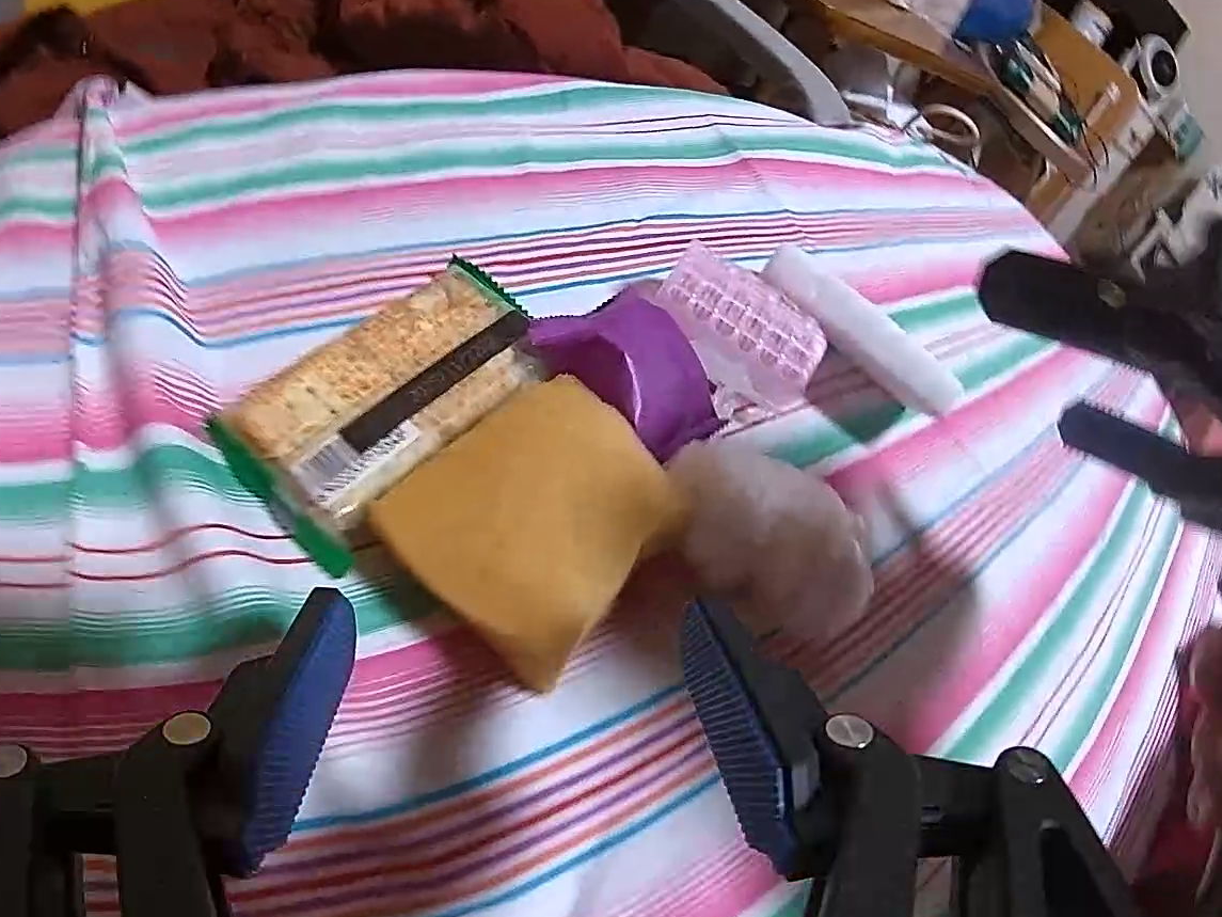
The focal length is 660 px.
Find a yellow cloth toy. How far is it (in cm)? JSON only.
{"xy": [527, 523], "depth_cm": 15.7}
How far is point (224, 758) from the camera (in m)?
0.071
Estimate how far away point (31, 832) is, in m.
0.050
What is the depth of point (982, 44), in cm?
115.9
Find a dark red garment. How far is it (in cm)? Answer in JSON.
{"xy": [367, 8], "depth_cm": 43.3}
